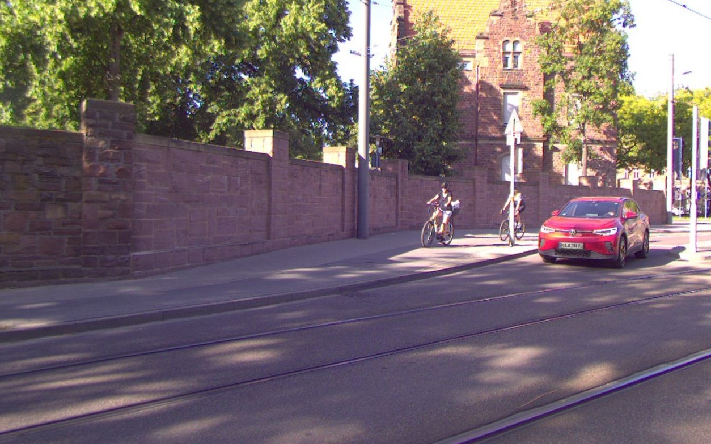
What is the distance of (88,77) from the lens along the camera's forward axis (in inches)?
729

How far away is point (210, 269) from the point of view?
999 cm

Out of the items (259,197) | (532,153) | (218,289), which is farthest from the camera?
(532,153)

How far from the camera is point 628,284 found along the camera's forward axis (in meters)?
10.0

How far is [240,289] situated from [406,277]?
11.2ft

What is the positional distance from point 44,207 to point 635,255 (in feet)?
44.2

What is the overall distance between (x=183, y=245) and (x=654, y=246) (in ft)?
45.5

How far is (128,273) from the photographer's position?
363 inches

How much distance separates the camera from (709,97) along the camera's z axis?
174 ft

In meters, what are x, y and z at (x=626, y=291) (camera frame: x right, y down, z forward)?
(4.49, 1.11, 9.19)

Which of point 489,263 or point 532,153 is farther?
point 532,153

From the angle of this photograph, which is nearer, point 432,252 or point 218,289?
point 218,289

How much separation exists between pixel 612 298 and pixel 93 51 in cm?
1658

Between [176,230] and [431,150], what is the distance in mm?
16937

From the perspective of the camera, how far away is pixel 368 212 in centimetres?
1879

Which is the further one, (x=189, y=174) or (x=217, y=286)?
(x=189, y=174)

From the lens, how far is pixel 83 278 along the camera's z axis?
8.82m

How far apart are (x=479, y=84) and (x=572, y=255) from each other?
3086 centimetres

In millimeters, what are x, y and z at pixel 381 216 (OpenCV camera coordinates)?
(933, -184, 20035)

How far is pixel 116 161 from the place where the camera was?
900 cm

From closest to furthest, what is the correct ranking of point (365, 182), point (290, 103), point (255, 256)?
1. point (255, 256)
2. point (365, 182)
3. point (290, 103)

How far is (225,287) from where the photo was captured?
8.32 metres

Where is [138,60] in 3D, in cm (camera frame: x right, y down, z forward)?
(-806, -577, 2069)
